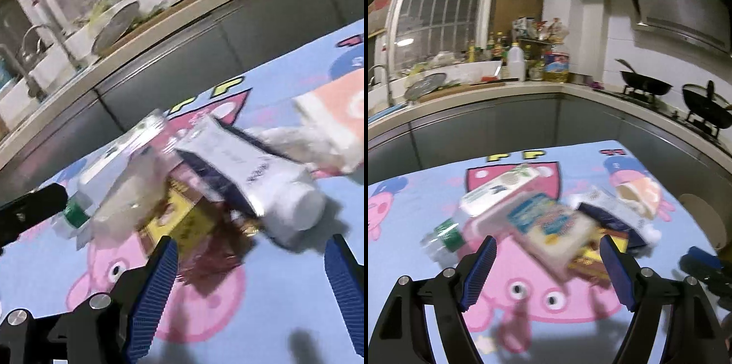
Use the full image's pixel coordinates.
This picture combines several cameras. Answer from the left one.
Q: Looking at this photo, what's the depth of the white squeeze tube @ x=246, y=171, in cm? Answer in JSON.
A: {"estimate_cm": 20.0}
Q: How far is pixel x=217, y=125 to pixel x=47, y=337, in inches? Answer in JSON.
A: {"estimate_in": 8.1}
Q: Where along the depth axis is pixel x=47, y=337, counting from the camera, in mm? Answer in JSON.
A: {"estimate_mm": 74}
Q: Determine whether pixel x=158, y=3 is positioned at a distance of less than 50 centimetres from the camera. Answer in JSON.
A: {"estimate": false}
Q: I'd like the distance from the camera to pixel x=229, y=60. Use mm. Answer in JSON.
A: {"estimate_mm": 811}
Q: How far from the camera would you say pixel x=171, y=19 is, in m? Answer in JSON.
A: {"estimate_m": 0.731}
